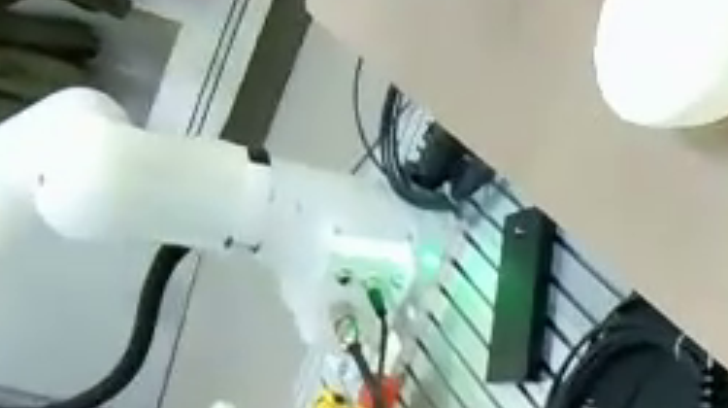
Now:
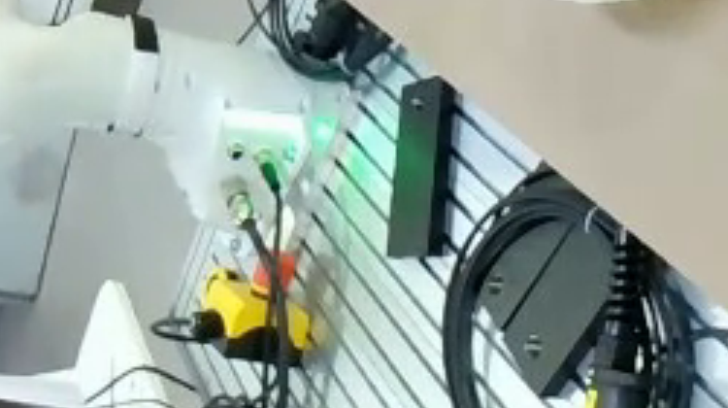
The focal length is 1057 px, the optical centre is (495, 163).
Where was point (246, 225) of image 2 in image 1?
[352, 349]
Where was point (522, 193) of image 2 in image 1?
[616, 320]
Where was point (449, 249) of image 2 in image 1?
[546, 374]
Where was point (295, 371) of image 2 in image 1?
out of view
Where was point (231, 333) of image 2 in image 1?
out of view
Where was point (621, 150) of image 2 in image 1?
[697, 271]
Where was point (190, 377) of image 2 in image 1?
out of view
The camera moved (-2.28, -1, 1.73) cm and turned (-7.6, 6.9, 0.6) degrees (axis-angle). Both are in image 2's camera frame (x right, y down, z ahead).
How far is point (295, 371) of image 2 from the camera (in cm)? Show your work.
Match in image 1: out of view, so can't triangulate
Estimated depth ~ 98.7 cm
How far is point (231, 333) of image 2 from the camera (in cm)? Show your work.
Match in image 1: out of view, so can't triangulate
Estimated depth ~ 93.4 cm
